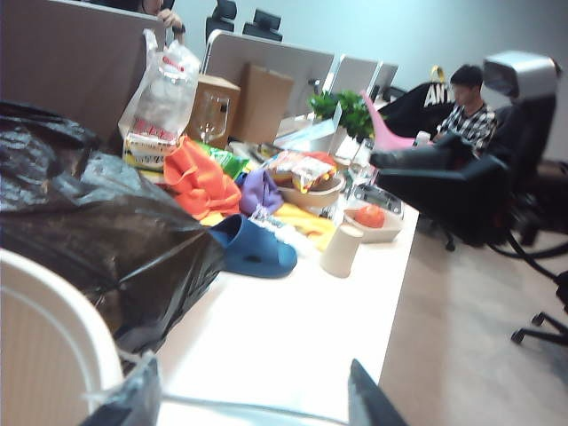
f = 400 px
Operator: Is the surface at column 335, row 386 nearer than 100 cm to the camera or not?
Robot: Yes.
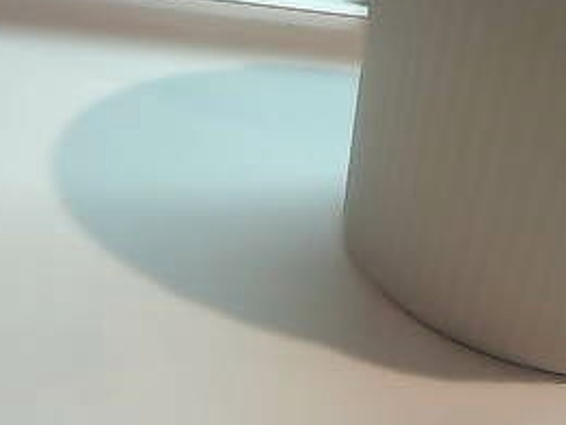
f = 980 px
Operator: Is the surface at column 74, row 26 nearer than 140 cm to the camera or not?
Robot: Yes.
